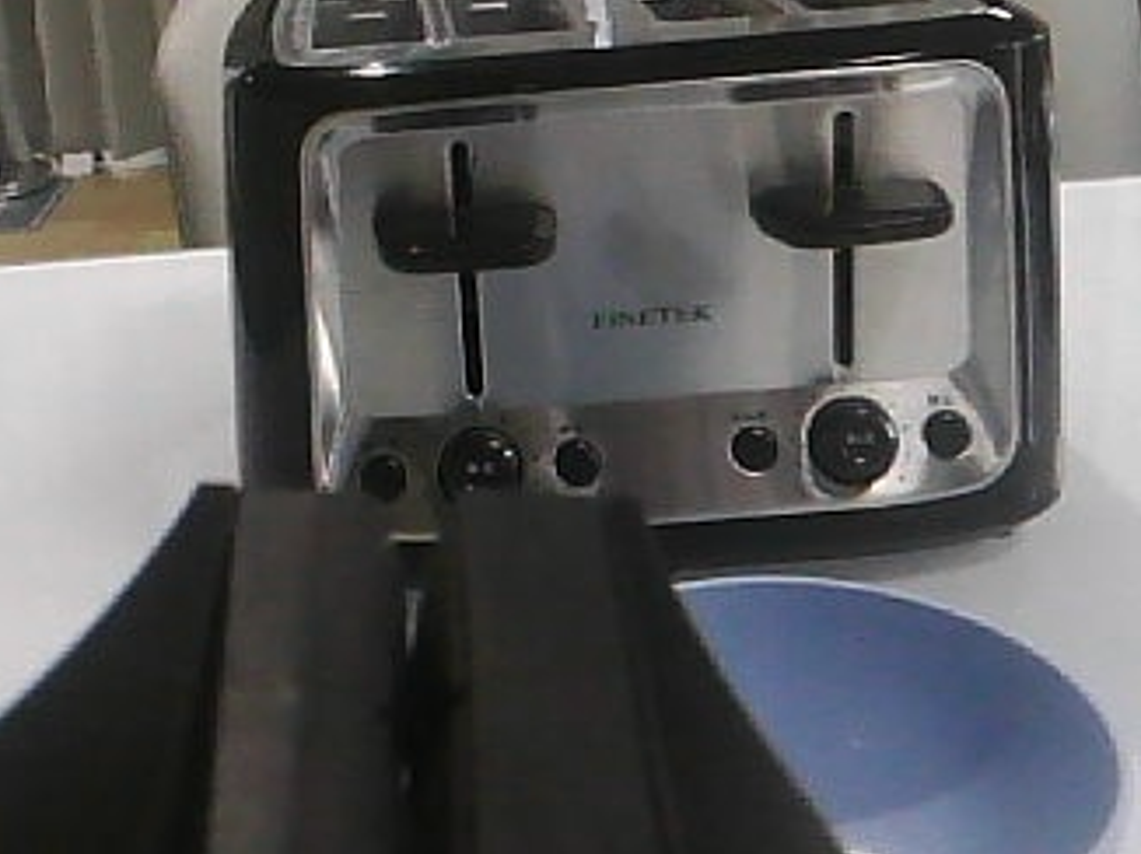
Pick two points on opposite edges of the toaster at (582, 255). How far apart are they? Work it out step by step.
Real size: about 24.7 cm
Opposite edges: (234, 273), (1052, 233)
Size in the image = sqrt((1052 - 234)^2 + (273 - 233)^2) = 819 px
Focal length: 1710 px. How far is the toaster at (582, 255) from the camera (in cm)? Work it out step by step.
Distance = focal length * real size / size in the image = 1710 * 24.7 / 819 = 51.6 cm
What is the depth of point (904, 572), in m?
0.545
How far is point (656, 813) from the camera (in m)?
0.081
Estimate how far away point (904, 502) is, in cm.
52.9
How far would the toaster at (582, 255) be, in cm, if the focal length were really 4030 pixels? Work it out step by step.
Distance = focal length * real size / size in the image = 4030 * 24.7 / 819 = 121.5 cm
